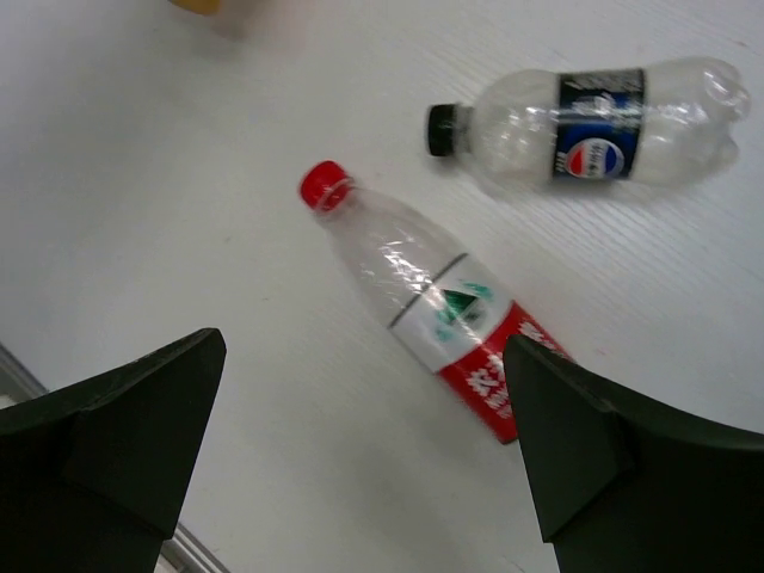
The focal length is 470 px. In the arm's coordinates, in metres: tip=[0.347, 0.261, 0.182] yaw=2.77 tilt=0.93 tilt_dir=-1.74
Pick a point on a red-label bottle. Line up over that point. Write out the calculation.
Red-label bottle: at (436, 305)
Going straight down, the gripper lands at: (423, 327)
Error right in the image ≈ 0.007 m
Error up in the image ≈ 0.012 m
Image right, in the arm's axes = (cos(yaw), sin(yaw)) = (cos(2.77), sin(2.77)) = (-0.932, 0.363)
Image up, in the arm's axes = (-sin(yaw), cos(yaw)) = (-0.363, -0.932)
Move = error right · image right + error up · image up = 0.007 · (-0.932, 0.363) + 0.012 · (-0.363, -0.932) = (-0.011, -0.009) m
Goal = tip + move = (0.347, 0.261) + (-0.011, -0.009) = (0.336, 0.252) m
Length of the move = √((-0.011)² + (-0.009)²) = 0.014 m
Lined up before the move (within 0.02 m)? 0.014 < 0.02, so yes
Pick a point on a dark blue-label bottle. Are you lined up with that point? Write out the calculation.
Dark blue-label bottle: at (597, 119)
Going straight down, the gripper lands at: (423, 327)
Error right in the image ≈ 0.088 m
Error up in the image ≈ 0.106 m
Image right, in the arm's axes = (cos(yaw), sin(yaw)) = (cos(2.77), sin(2.77)) = (-0.932, 0.363)
Image up, in the arm's axes = (-sin(yaw), cos(yaw)) = (-0.363, -0.932)
Move = error right · image right + error up · image up = 0.088 · (-0.932, 0.363) + 0.106 · (-0.363, -0.932) = (-0.120, -0.067) m
Goal = tip + move = (0.347, 0.261) + (-0.120, -0.067) = (0.227, 0.194) m
Length of the move = √((-0.120)² + (-0.067)²) = 0.137 m
Lined up (within 0.02 m)? 0.137 ≥ 0.02, so no
